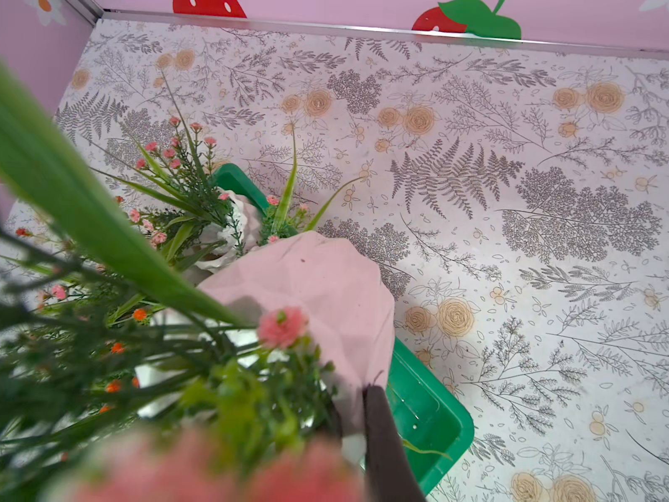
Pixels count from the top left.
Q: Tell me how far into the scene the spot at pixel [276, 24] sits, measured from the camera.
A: Approximately 45.7 cm
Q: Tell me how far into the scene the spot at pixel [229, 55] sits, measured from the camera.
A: Approximately 46.6 cm
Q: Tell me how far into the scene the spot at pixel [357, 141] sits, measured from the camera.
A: Approximately 38.1 cm
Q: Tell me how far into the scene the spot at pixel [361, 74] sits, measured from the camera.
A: Approximately 40.1 cm
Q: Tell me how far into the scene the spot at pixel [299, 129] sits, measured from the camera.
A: Approximately 40.7 cm
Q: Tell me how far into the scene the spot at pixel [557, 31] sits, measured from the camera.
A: Approximately 35.0 cm
